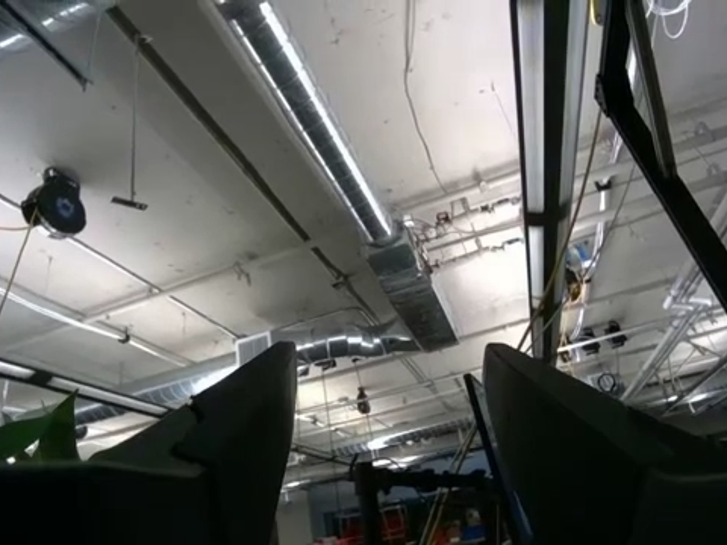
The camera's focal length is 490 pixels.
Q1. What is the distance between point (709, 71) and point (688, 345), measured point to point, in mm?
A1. Approx. 3338 mm.

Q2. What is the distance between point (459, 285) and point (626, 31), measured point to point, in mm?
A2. Approx. 2864 mm.

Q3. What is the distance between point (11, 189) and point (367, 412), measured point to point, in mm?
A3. Approx. 3972 mm.

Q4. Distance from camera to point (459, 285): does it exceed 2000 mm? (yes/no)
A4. Yes.

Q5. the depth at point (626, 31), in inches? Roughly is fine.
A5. Approx. 34 in.

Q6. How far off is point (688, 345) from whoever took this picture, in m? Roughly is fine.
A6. Approx. 4.91 m.

